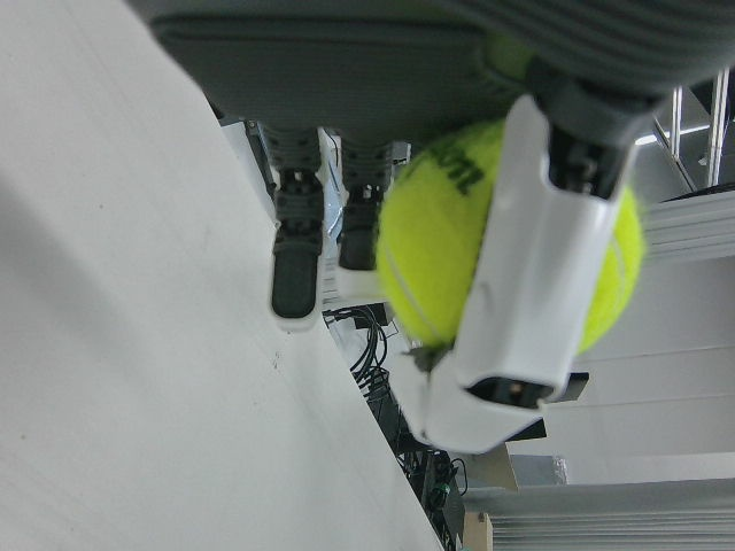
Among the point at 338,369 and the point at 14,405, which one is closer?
the point at 14,405

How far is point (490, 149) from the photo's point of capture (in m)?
0.093

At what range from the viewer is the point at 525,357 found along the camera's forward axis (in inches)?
3.35

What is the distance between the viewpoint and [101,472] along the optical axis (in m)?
0.357

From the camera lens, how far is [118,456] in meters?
0.373

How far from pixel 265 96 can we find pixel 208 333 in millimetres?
428

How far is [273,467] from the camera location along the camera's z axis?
1.858 ft

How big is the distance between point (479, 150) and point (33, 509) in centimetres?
34.3

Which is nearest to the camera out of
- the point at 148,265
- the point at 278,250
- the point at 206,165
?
the point at 278,250

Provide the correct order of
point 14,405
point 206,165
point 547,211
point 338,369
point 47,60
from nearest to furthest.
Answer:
point 547,211 → point 14,405 → point 47,60 → point 206,165 → point 338,369

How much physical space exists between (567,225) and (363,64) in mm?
41

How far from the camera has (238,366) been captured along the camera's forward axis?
53.0 cm

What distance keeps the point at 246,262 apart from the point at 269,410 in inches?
6.40

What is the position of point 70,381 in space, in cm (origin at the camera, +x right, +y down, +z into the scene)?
(-19.4, 7.1, 34.5)

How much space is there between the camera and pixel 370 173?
17.5 centimetres

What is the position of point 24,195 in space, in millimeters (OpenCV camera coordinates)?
(-216, -49, 332)

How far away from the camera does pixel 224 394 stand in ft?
1.649

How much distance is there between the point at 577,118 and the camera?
0.074 metres

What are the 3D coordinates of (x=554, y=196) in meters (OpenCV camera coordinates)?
(0.027, -0.011, 0.077)

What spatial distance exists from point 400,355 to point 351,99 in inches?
2.20

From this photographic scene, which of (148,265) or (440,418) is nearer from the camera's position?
(440,418)

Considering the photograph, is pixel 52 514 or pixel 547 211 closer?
pixel 547 211

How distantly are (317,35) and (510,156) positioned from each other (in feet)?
0.114
